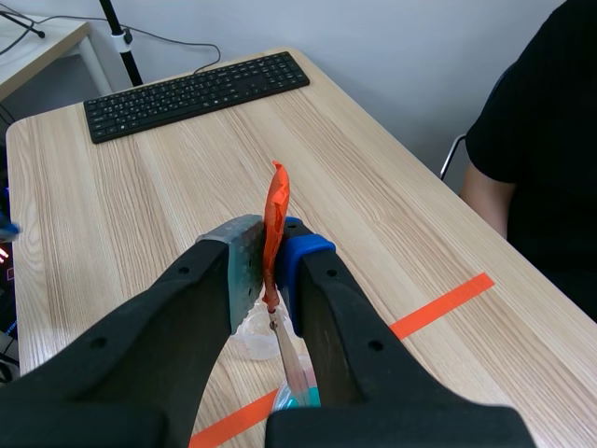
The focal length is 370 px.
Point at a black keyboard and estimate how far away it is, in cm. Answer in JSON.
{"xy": [133, 111], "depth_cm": 66.5}
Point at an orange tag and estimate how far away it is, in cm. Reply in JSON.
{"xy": [278, 195], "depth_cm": 11.0}
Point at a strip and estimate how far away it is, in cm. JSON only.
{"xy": [256, 411], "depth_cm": 37.4}
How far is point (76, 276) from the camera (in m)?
0.474
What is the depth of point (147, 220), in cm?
53.0
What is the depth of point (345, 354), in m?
0.065
